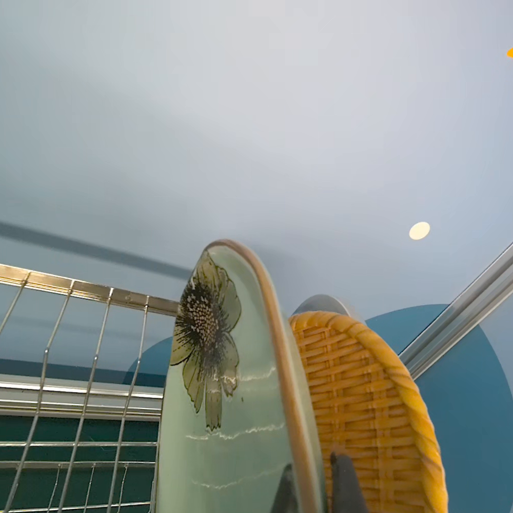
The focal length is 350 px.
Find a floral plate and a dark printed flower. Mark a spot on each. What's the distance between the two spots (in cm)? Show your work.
Floral plate: pixel (238, 419), depth ~ 15.3 cm
Dark printed flower: pixel (204, 347), depth ~ 18.3 cm
Difference in the image plane ~ 3.4 cm
Depth difference = 18.3 - 15.3 = 3.0 cm
Total distance = sqrt(difference in the image plane**2 + depth difference**2) = sqrt(3.4**2 + 3.0**2) = 4.5 cm
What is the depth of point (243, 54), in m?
0.257
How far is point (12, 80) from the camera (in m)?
0.237
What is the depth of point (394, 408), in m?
0.141
